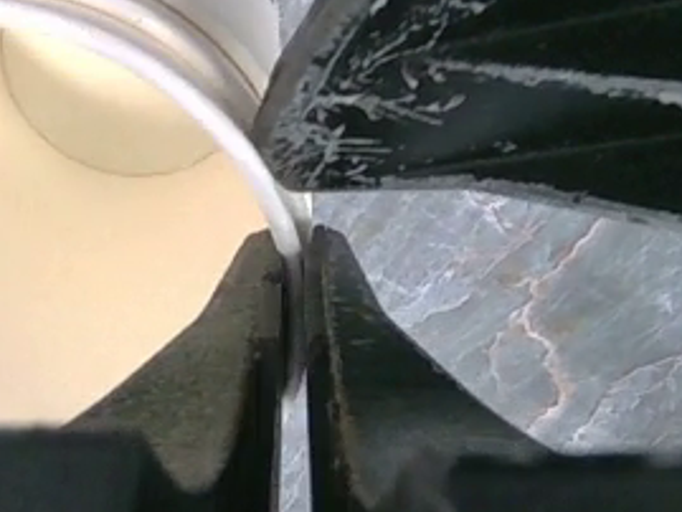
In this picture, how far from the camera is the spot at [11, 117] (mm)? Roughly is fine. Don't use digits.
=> one hundred ninety-one millimetres
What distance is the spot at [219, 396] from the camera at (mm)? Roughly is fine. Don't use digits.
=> eighty-eight millimetres
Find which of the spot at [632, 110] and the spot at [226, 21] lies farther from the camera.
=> the spot at [226, 21]
